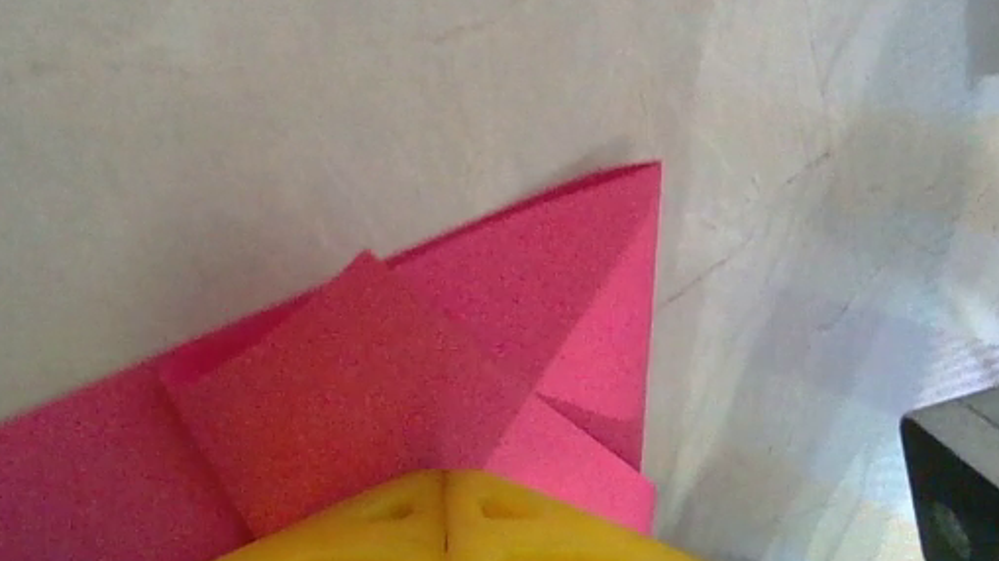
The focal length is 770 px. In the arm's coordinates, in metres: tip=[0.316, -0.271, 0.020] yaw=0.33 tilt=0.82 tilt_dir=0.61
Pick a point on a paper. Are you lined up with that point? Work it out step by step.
Paper: at (28, 536)
Spot straight below the gripper: (431, 503)
Gap right in the image ≈ -0.044 m
Gap up in the image ≈ 0.018 m, ignoring height (the point only appears below the landing spot because of the viewpoint)
Image right, in the arm's axes = (cos(yaw), sin(yaw)) = (cos(0.33), sin(0.33)) = (0.946, 0.324)
Image up, in the arm's axes = (-sin(yaw), cos(yaw)) = (-0.324, 0.946)
Move = gap right × image right + gap up × image up = -0.044 × (0.946, 0.324) + 0.018 × (-0.324, 0.946) = (-0.047, 0.003) m
New position = tip + move = (0.316, -0.271) + (-0.047, 0.003) = (0.269, -0.268) m
Length of the move = √((-0.047)² + 0.003²) = 0.047 m
Lined up (within 0.02 m)? 0.047 ≥ 0.02, so no
